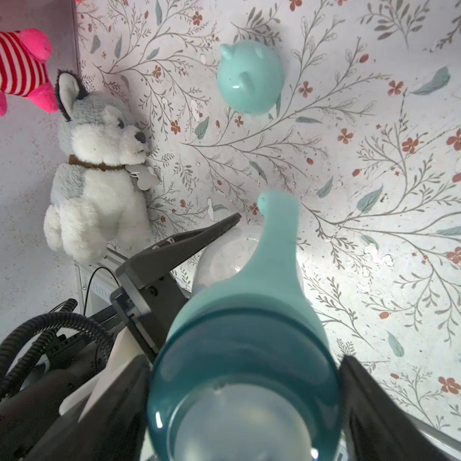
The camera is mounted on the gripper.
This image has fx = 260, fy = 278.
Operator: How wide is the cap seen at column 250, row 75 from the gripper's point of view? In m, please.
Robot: 0.071
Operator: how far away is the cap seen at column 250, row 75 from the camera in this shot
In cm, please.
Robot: 25.2
